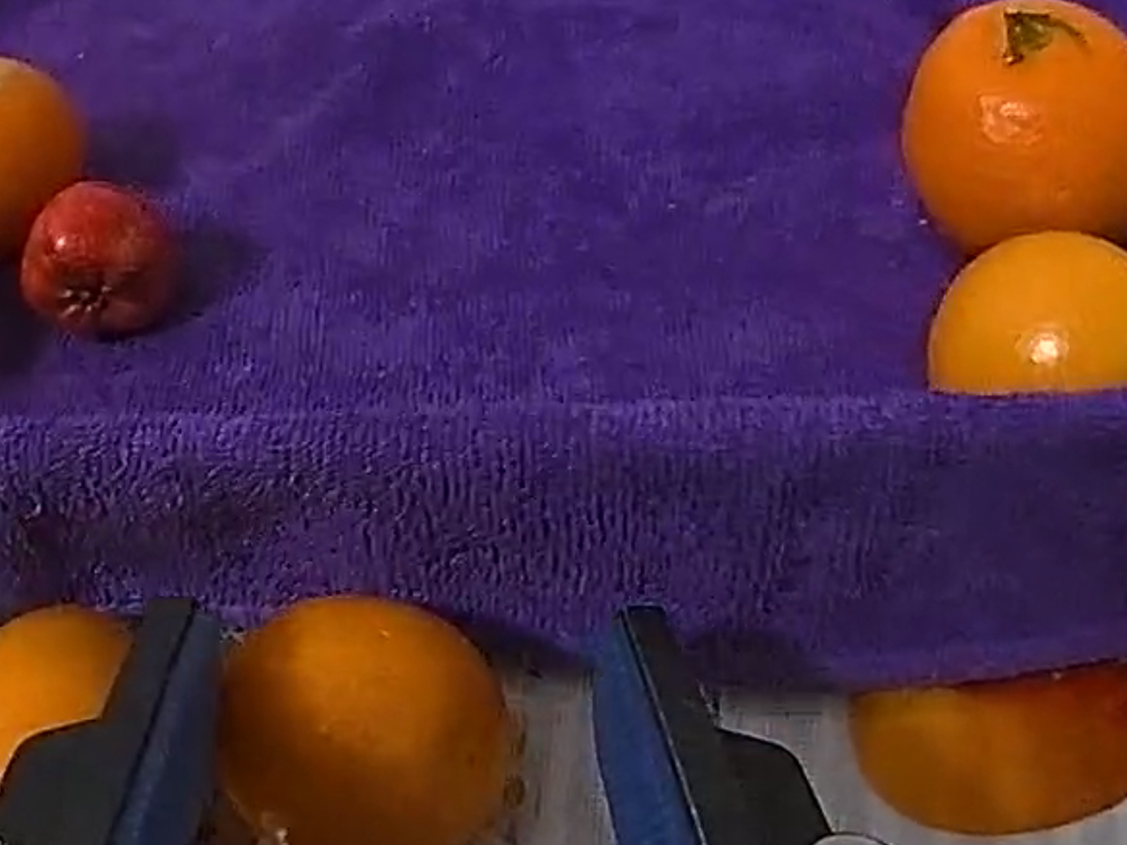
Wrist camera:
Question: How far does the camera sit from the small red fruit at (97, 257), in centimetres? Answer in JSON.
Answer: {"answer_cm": 17.7}

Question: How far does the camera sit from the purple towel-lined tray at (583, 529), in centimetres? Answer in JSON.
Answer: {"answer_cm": 12.4}

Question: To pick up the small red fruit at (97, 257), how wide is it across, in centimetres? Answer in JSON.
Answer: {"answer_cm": 2.5}

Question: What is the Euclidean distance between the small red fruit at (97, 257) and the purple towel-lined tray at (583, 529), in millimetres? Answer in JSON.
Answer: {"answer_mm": 91}

